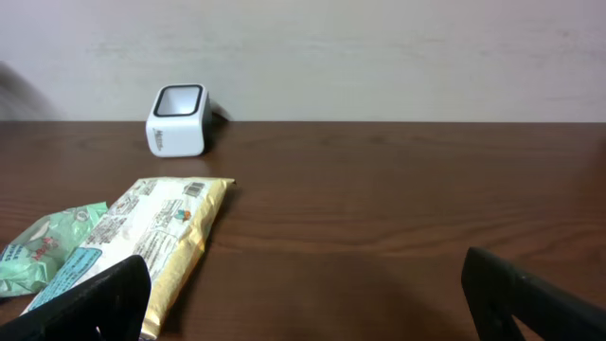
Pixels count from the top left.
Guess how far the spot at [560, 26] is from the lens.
47.8 centimetres
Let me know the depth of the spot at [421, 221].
34.9 centimetres
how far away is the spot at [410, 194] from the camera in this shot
39.1 centimetres
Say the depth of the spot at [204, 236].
31.6 centimetres
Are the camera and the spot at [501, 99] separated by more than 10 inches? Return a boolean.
true
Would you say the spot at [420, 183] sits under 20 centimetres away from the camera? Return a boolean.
false
